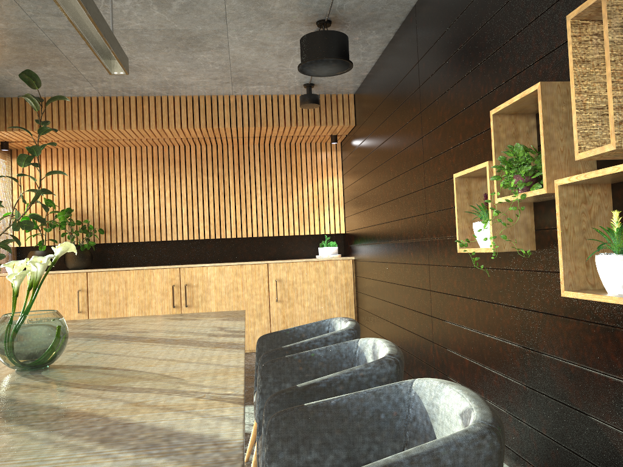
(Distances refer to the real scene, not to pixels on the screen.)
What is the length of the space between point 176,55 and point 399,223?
291 centimetres

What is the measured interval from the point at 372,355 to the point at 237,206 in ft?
19.3

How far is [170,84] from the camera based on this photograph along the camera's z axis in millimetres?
6600

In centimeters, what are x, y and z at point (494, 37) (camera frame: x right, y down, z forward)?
(111, -119, 328)

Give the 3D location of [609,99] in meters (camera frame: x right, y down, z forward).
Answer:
(1.06, -0.48, 1.92)

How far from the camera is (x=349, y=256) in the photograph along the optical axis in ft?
26.7

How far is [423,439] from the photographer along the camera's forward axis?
176 cm

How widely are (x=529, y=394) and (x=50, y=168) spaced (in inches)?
286

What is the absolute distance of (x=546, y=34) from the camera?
2727mm

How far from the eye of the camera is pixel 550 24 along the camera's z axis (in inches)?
106

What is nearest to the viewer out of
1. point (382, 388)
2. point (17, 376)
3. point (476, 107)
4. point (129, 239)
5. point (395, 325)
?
point (382, 388)

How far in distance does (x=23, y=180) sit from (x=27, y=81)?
2992mm

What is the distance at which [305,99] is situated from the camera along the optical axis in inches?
265

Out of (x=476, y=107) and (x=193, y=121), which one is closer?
(x=476, y=107)

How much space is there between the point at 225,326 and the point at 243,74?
3.82 metres

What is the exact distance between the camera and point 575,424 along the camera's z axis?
103 inches

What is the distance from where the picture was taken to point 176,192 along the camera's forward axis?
812 centimetres

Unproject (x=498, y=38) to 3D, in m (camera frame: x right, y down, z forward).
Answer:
(1.12, -1.16, 3.22)

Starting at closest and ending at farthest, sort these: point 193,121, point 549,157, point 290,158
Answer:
point 549,157
point 193,121
point 290,158

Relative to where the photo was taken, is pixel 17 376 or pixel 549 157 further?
pixel 549 157

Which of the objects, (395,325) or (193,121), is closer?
(395,325)

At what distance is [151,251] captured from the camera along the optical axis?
8234 millimetres

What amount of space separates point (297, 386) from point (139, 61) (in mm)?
4735
